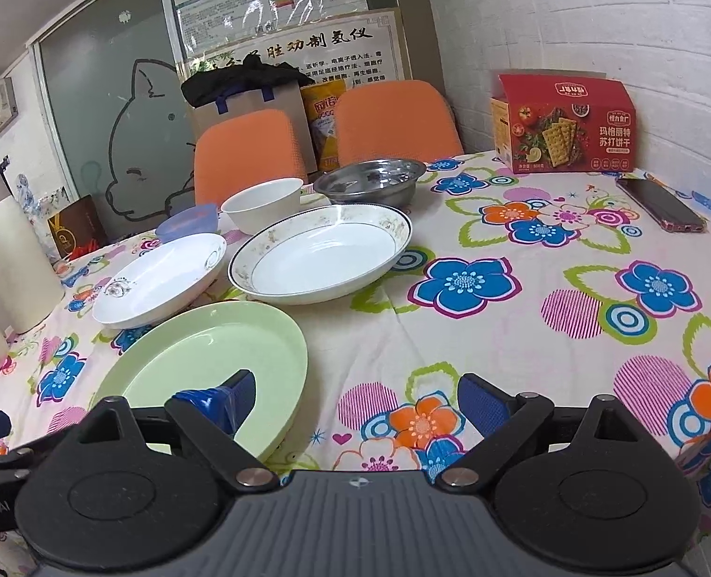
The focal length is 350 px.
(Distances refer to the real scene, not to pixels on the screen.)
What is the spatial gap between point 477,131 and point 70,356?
1.287 metres

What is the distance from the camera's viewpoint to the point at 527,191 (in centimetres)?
41.1

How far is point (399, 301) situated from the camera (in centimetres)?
27.3

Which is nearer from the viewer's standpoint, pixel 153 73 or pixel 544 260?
pixel 544 260

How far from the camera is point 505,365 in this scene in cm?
19.8

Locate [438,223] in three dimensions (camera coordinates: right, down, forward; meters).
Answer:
(0.091, -0.072, 0.376)

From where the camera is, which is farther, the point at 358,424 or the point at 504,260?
the point at 504,260

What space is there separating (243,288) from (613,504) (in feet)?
0.948

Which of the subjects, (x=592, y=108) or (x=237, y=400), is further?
(x=592, y=108)

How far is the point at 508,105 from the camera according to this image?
0.419 metres

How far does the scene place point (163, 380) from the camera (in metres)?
0.244

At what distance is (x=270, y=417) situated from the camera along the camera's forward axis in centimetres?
20.2

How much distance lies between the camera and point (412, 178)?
15.42 inches

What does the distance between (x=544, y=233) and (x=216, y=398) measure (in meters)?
0.335

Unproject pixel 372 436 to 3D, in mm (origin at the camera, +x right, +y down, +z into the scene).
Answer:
(9, 80, 178)

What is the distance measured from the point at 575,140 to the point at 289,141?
751mm

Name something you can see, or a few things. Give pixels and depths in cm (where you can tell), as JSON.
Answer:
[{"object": "red cracker box", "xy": [565, 124], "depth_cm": 41.0}, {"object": "phone", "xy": [661, 203]}, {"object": "blue bowl", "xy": [189, 220]}, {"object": "pale green plate", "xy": [210, 359], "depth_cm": 25.7}, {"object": "steel bowl", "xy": [370, 180]}, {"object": "white bowl", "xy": [263, 205]}]

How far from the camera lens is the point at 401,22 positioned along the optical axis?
1.124 m
